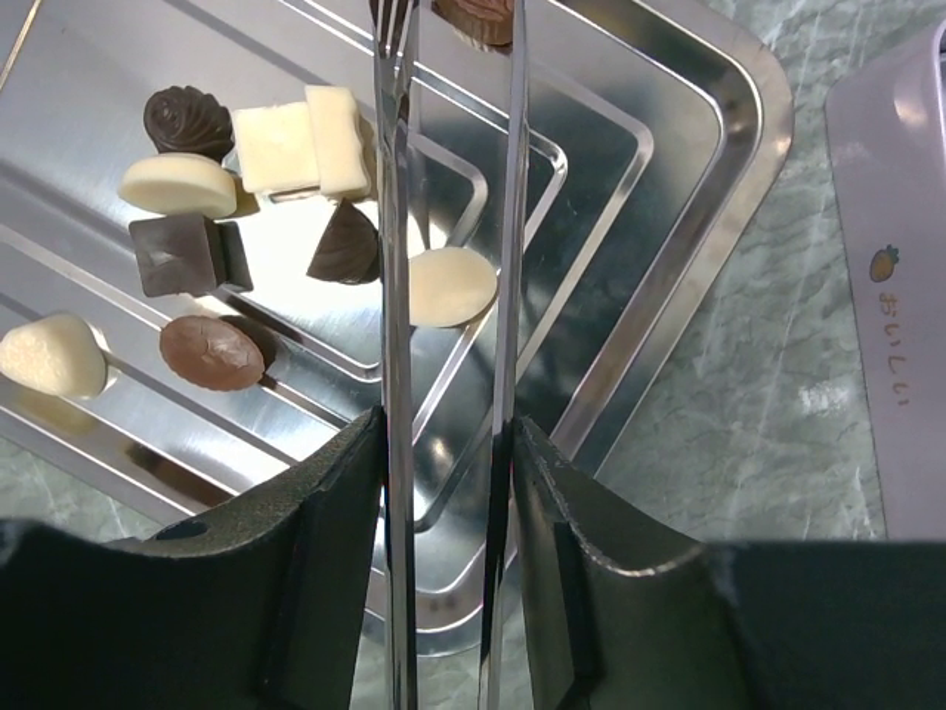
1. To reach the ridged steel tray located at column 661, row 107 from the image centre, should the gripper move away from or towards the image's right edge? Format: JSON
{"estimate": "towards"}
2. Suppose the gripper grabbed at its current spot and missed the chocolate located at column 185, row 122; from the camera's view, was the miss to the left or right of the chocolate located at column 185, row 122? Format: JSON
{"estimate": "right"}
